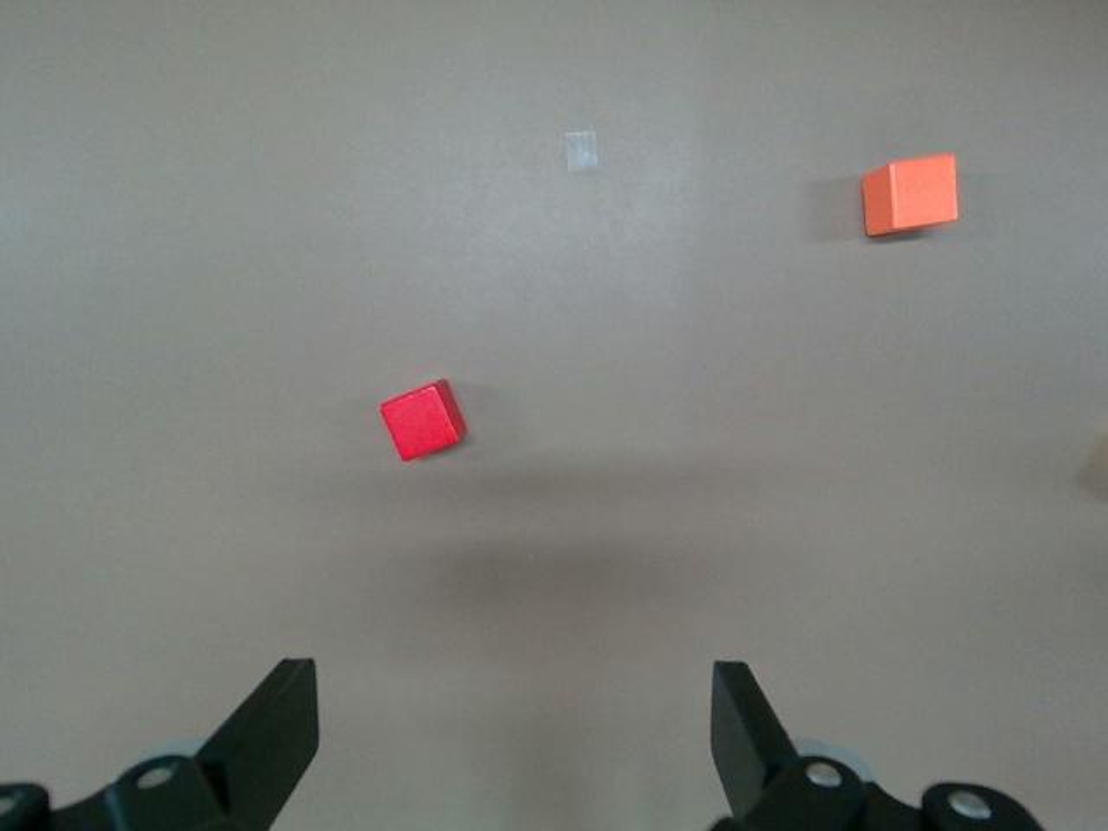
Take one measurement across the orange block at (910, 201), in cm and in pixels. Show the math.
Physical size ≈ 5.3 cm
Edges: (904, 159), (915, 229)
Size in the image = √((915 − 904)² + (229 − 159)²) = 71 px
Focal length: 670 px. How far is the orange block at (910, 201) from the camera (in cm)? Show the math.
Distance = focal length × physical size ÷ size in the image = 670 × 5.3 ÷ 71 = 50.0 cm
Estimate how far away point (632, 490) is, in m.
0.579
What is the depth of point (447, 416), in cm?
52.1
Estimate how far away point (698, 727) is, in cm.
61.4
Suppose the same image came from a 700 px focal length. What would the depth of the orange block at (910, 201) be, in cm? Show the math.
Distance = focal length × physical size ÷ size in the image = 700 × 5.3 ÷ 71 = 52.3 cm
